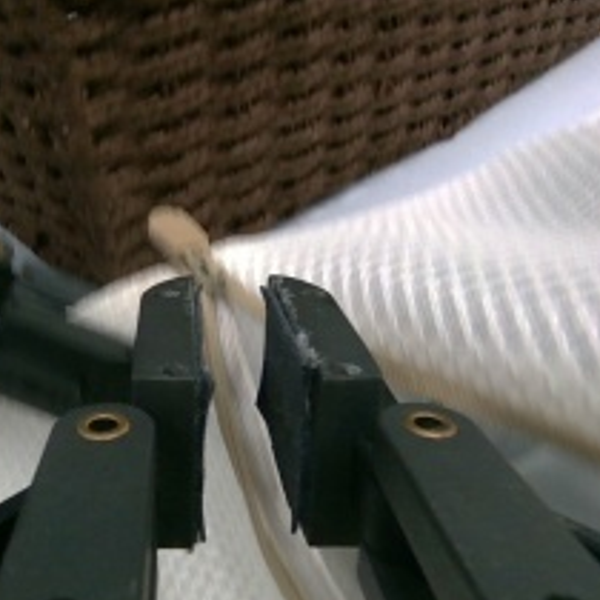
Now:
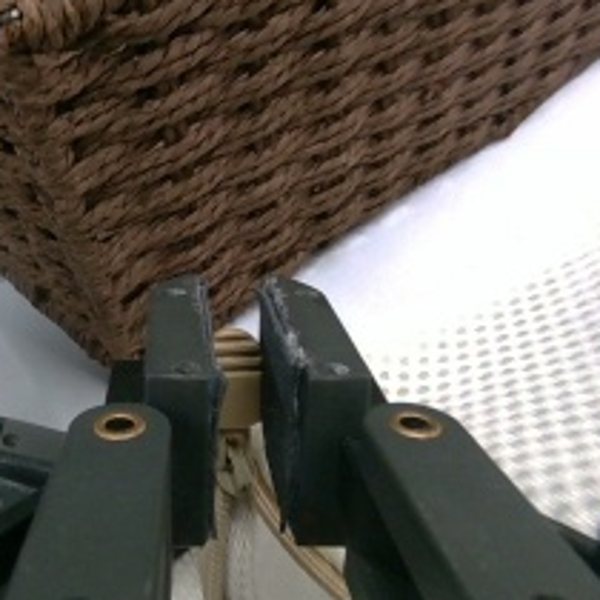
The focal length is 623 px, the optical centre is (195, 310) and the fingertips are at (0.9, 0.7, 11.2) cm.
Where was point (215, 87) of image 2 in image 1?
[204, 53]
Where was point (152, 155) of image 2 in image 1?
[150, 105]
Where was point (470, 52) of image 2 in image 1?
[417, 56]
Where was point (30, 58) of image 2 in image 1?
[62, 4]
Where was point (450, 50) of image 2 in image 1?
[400, 51]
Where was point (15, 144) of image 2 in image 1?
[37, 86]
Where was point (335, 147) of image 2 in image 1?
[301, 122]
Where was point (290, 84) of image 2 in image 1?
[265, 60]
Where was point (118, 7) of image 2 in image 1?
out of view
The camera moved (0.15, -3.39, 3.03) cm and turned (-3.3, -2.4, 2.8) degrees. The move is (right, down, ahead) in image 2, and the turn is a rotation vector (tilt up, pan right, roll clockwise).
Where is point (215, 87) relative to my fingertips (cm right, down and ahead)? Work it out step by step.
Same point in image 1: (204, 53)
Lens distortion: small
Without the rotation = (204, 53) rotated by (3.3, 2.4, -2.8) degrees = (217, 9)
Parallax in y = 9 - 87 = -78 px
Pixels from centre = 9 - 310 = -301 px
Depth = (focal length · move down - pixels from centre · move ahead) / parallax = (623 · (-3.39) - (-301) · 3.03) / (-78) = (-2111.97 - (-912.03)) / (-78) = -1199.94 / (-78) = 15.4 cm
Right of the camera = (x - centre x) · depth / focal length = (215 - 195) · 15.4 / 623 = 0.5 cm
Down from the camera = (y - centre y) · depth / focal length = (87 - 310) · 15.4 / 623 = -5.5 cm
From the fingertips = (right, down, depth) - fingertips = (0.5, -5.5, 15.4) - (0.9, 0.7, 11.2) = (-0.4, -6.2, 4.2) cm
Between the fingers? no
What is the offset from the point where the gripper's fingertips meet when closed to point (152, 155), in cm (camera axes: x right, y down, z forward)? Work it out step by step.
Same point in image 1: (150, 105)
Lens distortion: small
Without the rotation = (150, 105) rotated by (3.3, 2.4, -2.8) degrees = (164, 67)
Parallax in y = 67 - 155 = -88 px
Pixels from centre = 67 - 310 = -243 px
Depth = (focal length · move down - pixels from centre · move ahead) / parallax = (623 · (-3.39) - (-243) · 3.03) / (-88) = (-2111.97 - (-736.29)) / (-88) = -1375.68 / (-88) = 15.6 cm
Right of the camera = (x - centre x) · depth / focal length = (152 - 195) · 15.6 / 623 = -1.1 cm
Down from the camera = (y - centre y) · depth / focal length = (155 - 310) · 15.6 / 623 = -3.9 cm
From the fingertips = (right, down, depth) - fingertips = (-1.1, -3.9, 15.6) - (0.9, 0.7, 11.2) = (-2.0, -4.6, 4.4) cm
Between the fingers? no
